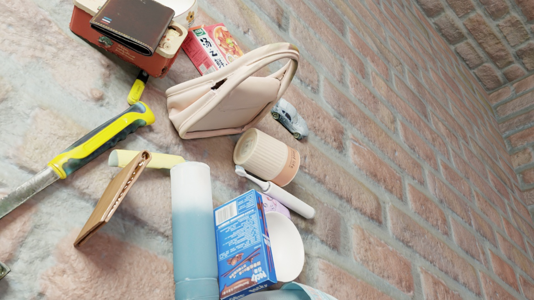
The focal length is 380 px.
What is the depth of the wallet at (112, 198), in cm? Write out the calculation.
Opposite edges: (145, 150), (77, 246)
True size across the line of sight ≈ 15.0 cm
Size in the image = √((145 - 77)² + (246 - 150)²) = 118 px
Distance = focal length · true size / size in the image = 380 · 15.0 / 118 = 48.3 cm
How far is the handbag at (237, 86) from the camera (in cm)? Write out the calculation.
Opposite edges: (168, 117), (299, 58)
True size across the line of sight ≈ 24.6 cm
Size in the image = √((299 - 168)² + (117 - 58)²) = 144 px
Distance = focal length · true size / size in the image = 380 · 24.6 / 144 = 64.9 cm
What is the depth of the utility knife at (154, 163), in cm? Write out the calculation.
Opposite edges: (108, 158), (185, 160)
True size across the line of sight ≈ 11.9 cm
Size in the image = √((185 - 108)² + (160 - 158)²) = 77 px
Distance = focal length · true size / size in the image = 380 · 11.9 / 77 = 58.7 cm
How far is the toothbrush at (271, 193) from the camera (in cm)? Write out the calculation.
Opposite edges: (235, 167), (314, 216)
True size across the line of sight ≈ 18.1 cm
Size in the image = √((314 - 235)² + (216 - 167)²) = 93 px
Distance = focal length · true size / size in the image = 380 · 18.1 / 93 = 74.0 cm
